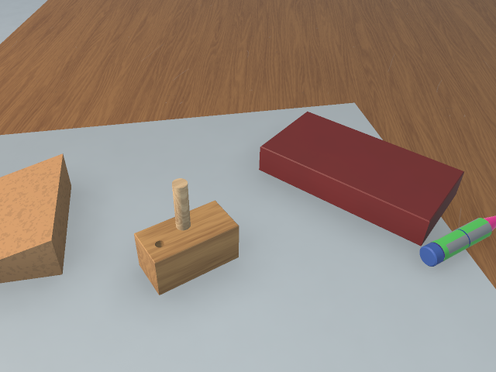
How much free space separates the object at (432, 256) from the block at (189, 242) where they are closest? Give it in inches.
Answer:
~5.6 in.
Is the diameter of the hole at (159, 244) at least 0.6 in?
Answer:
No.
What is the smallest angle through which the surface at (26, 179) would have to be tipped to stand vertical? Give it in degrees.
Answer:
~72 degrees.
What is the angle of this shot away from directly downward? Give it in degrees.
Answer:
~51 degrees.
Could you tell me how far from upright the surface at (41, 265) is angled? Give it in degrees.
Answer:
~0 degrees.
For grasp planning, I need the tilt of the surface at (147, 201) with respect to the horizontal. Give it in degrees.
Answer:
~0 degrees.
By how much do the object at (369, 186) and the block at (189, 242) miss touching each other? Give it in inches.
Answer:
~3.5 in.
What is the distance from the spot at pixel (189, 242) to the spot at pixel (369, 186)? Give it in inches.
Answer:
~6.4 in.
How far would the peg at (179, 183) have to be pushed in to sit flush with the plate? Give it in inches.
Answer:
~1.6 in.
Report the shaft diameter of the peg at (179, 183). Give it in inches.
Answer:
~0.4 in.
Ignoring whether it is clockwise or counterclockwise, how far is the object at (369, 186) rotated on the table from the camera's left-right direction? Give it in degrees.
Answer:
~37 degrees.
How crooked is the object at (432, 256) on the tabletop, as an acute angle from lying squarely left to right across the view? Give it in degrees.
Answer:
~31 degrees.
